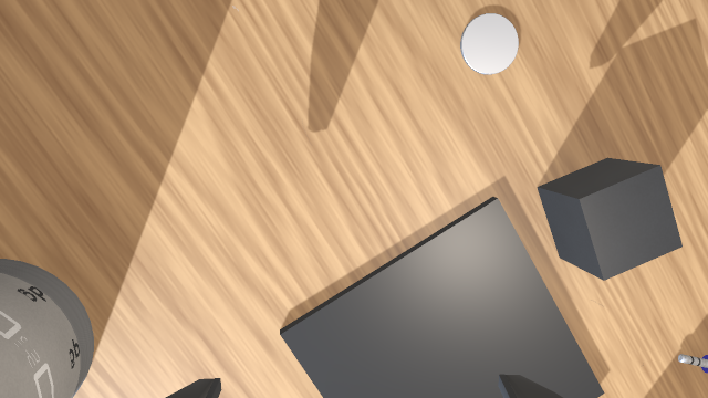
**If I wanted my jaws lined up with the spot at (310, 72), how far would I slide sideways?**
left by 0.018 metres

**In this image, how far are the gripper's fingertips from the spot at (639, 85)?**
0.158 metres

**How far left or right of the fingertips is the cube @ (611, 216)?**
right by 0.087 metres

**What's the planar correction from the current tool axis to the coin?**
right by 0.049 metres and up by 0.101 metres

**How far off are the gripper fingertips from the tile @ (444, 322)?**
0.062 metres

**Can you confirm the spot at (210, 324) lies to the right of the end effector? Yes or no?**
no

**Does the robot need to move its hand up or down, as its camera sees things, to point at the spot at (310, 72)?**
up

